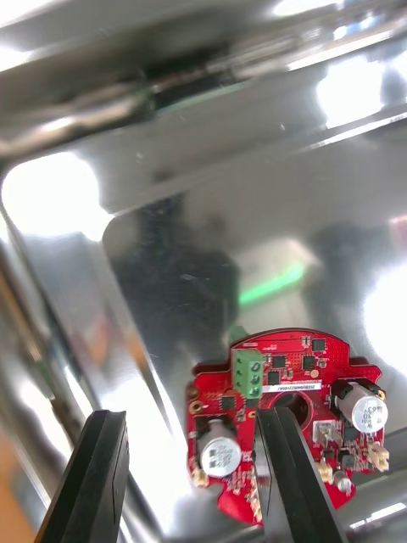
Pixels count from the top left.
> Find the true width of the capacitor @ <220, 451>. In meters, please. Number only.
0.015
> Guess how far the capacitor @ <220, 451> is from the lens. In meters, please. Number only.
0.128
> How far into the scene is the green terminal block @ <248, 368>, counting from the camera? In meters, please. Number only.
0.131
